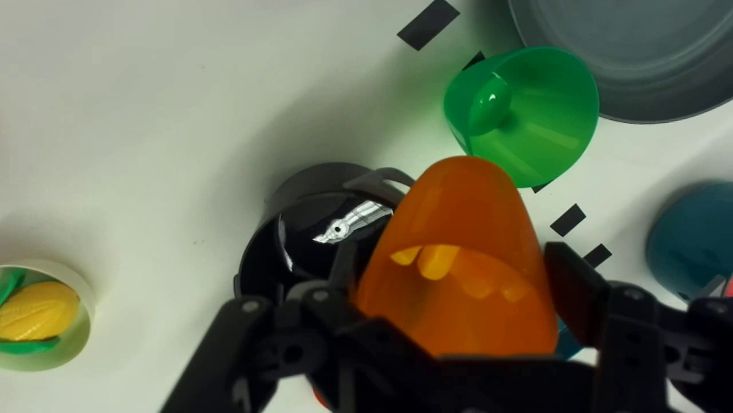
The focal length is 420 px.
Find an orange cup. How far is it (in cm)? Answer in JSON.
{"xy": [454, 281], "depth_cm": 19.5}
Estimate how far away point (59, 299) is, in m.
0.260
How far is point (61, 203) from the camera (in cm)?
28.8
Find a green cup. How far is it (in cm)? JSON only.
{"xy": [520, 105], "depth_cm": 29.2}
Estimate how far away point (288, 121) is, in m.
0.290
